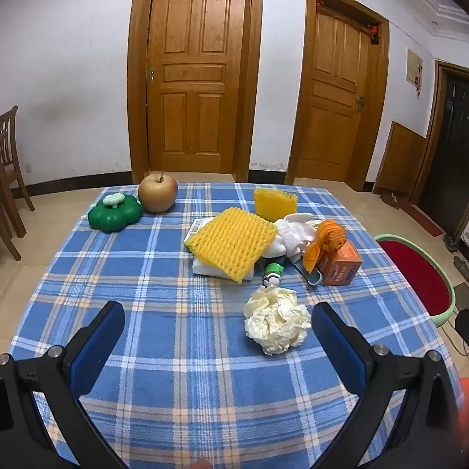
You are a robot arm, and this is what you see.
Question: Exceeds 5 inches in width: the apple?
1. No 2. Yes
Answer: 1. No

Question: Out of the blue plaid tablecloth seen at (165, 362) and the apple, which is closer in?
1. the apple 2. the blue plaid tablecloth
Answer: 2. the blue plaid tablecloth

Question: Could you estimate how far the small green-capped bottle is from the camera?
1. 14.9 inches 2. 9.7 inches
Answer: 2. 9.7 inches

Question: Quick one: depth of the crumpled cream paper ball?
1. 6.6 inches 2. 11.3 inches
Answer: 1. 6.6 inches

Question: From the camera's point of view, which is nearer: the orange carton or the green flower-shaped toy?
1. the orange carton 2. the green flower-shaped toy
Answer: 1. the orange carton

